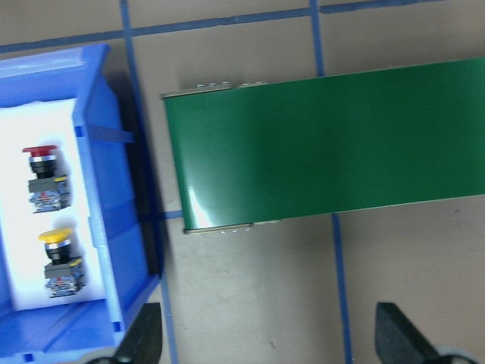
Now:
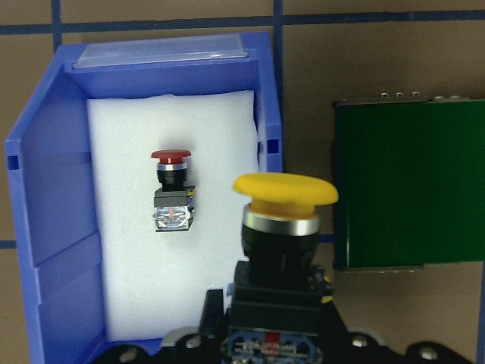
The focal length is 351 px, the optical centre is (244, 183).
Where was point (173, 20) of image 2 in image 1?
[43, 40]
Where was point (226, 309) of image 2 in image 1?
moved
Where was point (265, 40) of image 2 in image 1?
[98, 51]
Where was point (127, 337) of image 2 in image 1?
[29, 306]
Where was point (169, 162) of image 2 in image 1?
[37, 155]
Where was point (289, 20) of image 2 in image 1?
[136, 31]
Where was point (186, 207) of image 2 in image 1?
[55, 191]
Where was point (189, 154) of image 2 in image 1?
[55, 147]
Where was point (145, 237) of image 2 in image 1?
[32, 219]
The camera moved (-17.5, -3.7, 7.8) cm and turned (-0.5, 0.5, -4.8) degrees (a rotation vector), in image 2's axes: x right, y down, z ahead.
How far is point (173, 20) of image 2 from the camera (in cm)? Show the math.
Match in image 1: (43, 40)
Lens distortion: small
Without the rotation = (43, 40) rotated by (0.5, -0.5, 4.8) degrees = (51, 19)
Shift in x = 51 - 173 = -122 px
Pixels from centre = 51 - 244 = -193 px
Depth = (focal length · move right - pixels from centre · move ahead) / shift = (351 · (-17.5) - (-193) · 7.8) / (-122) = (-6142.5 - (-1505.4)) / (-122) = -4637.1 / (-122) = 38.0 cm
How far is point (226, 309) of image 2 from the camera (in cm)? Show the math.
Match in image 1: it moved, so can't triangulate
Estimated depth ≈ 13.7 cm
